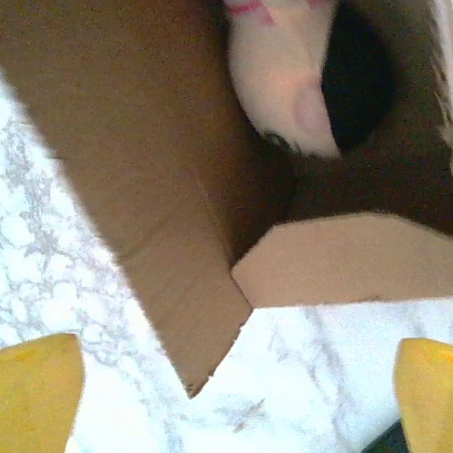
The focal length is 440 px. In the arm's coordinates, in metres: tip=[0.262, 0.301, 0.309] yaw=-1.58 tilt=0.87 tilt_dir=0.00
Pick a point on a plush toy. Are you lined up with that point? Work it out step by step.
Plush toy: pixel (276, 63)
Going straight down, the gripper lands at: (246, 384)
Gap right in the image ≈ 0.018 m
Gap up in the image ≈ 0.169 m
Image right, in the arm's axes = (cos(yaw), sin(yaw)) = (cos(-1.58), sin(-1.58)) = (-0.009, -1.000)
Image up, in the arm's axes = (-sin(yaw), cos(yaw)) = (1.000, -0.009)
Move = gap right × image right + gap up × image up = 0.018 × (-0.009, -1.000) + 0.169 × (1.000, -0.009) = (0.169, -0.020) m
New position = tip + move = (0.262, 0.301) + (0.169, -0.020) = (0.431, 0.281) m
Distance to move = √(0.169² + (-0.020)²) = 0.170 m
Lined up (within 0.02 m)? 0.170 ≥ 0.02, so no
